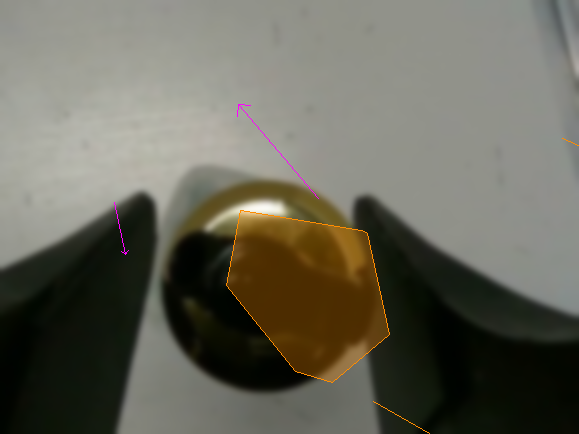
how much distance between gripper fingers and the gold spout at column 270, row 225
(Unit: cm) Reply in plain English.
The gold spout at column 270, row 225 sits 3.4 cm from the gripper's fingertips.
